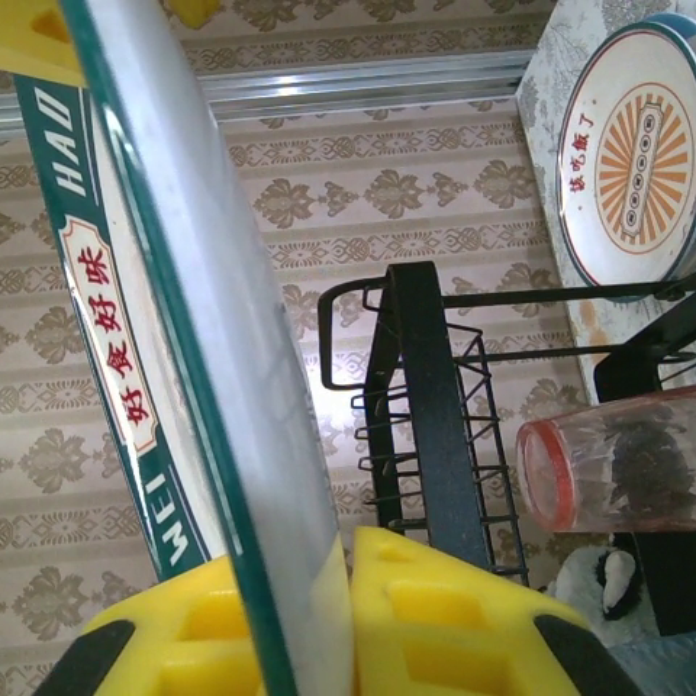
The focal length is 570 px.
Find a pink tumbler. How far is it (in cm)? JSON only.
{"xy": [688, 457], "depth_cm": 29.4}
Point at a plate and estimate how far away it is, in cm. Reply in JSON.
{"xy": [635, 160], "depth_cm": 43.0}
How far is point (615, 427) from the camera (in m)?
0.293
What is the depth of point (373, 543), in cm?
8.4
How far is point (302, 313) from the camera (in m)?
0.647
